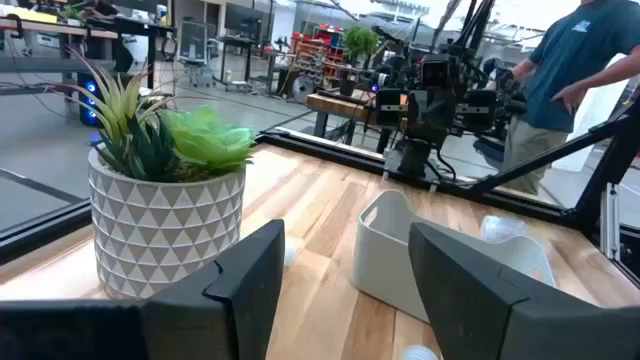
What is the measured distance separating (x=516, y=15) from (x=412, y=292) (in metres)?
4.125

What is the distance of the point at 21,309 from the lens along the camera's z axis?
1.34 inches

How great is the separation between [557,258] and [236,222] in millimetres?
535

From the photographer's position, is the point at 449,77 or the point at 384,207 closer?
the point at 384,207

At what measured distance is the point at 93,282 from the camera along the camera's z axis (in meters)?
0.300

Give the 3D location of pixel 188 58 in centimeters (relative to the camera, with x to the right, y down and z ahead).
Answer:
(-174.4, -162.0, 418.7)

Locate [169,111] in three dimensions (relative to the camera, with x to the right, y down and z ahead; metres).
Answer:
(-0.130, -0.061, 0.274)

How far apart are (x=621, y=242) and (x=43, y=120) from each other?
408.8cm

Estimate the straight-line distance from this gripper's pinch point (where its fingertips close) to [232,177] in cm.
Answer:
19.2

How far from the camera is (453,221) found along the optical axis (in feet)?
1.940

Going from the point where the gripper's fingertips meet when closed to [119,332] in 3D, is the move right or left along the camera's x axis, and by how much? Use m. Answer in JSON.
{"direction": "left", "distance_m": 0.032}

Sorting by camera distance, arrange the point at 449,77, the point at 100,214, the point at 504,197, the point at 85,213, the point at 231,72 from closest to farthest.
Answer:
the point at 100,214 < the point at 85,213 < the point at 449,77 < the point at 504,197 < the point at 231,72

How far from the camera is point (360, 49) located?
2.057 meters

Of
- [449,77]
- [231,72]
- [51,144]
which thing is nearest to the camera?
[449,77]

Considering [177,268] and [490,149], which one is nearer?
[177,268]

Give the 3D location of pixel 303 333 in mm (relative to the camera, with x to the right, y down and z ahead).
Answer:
(-17, 137, 295)

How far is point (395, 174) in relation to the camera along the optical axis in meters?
0.729

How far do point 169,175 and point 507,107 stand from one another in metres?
1.656

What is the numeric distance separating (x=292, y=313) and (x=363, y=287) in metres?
0.092

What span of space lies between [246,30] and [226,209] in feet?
15.166

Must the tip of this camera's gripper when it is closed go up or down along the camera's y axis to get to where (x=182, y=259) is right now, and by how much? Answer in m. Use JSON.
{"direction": "down", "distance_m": 0.045}

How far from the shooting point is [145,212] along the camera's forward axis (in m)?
0.244

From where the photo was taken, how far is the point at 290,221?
47.8 cm

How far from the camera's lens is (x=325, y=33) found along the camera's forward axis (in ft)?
12.936

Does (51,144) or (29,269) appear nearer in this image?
(29,269)

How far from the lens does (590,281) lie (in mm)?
487

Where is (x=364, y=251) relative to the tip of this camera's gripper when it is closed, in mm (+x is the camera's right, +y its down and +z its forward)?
(35, 55, 241)
